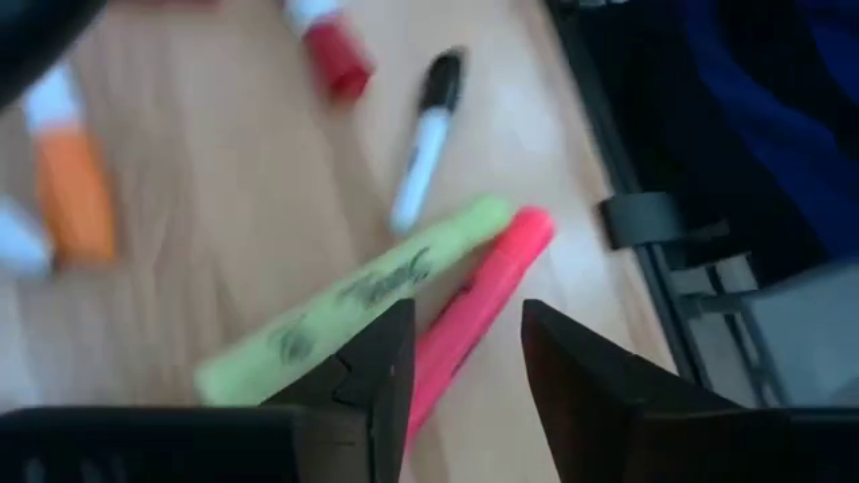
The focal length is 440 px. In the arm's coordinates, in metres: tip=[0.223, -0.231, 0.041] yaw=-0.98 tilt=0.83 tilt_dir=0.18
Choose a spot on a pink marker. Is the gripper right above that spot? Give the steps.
Pink marker: at (446, 344)
Where the gripper would land: (422, 343)
Gap right in the image ≈ 0.009 m
Gap up in the image ≈ 0.000 m
Image right, in the arm's axes = (cos(yaw), sin(yaw)) = (cos(-0.98), sin(-0.98)) = (0.557, -0.830)
Image up, in the arm's axes = (-sin(yaw), cos(yaw)) = (0.830, 0.557)
Move = gap right × image right + gap up × image up = 0.009 × (0.557, -0.830) + 0.000 × (0.830, 0.557) = (0.005, -0.007) m
Goal = tip + move = (0.223, -0.231) + (0.005, -0.007) = (0.228, -0.238) m
Length of the move = √(0.005² + (-0.007)²) = 0.009 m
Lined up (within 0.02 m)? 0.009 < 0.02, so yes
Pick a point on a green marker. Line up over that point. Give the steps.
Green marker: at (278, 353)
Where the gripper would land: (422, 343)
Gap right in the image ≈ -0.043 m
Gap up in the image ≈ -0.006 m
Image right, in the arm's axes = (cos(yaw), sin(yaw)) = (cos(-0.98), sin(-0.98)) = (0.557, -0.830)
Image up, in the arm's axes = (-sin(yaw), cos(yaw)) = (0.830, 0.557)
Move = gap right × image right + gap up × image up = -0.043 × (0.557, -0.830) + (-0.006) × (0.830, 0.557) = (-0.029, 0.032) m
Goal = tip + move = (0.223, -0.231) + (-0.029, 0.032) = (0.194, -0.199) m
Length of the move = √((-0.029)² + 0.032²) = 0.043 m
Lined up before moving (within 0.02 m)? 0.043 ≥ 0.02, so no
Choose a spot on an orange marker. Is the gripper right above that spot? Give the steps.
Orange marker: at (73, 192)
Where the gripper would land: (422, 343)
Gap right in the image ≈ -0.098 m
Gap up in the image ≈ 0.031 m
Image right, in the arm's axes = (cos(yaw), sin(yaw)) = (cos(-0.98), sin(-0.98)) = (0.557, -0.830)
Image up, in the arm's axes = (-sin(yaw), cos(yaw)) = (0.830, 0.557)
Move = gap right × image right + gap up × image up = -0.098 × (0.557, -0.830) + 0.031 × (0.830, 0.557) = (-0.029, 0.099) m
Goal = tip + move = (0.223, -0.231) + (-0.029, 0.099) = (0.194, -0.132) m
Length of the move = √((-0.029)² + 0.099²) = 0.103 m
Lined up (within 0.02 m)? 0.103 ≥ 0.02, so no
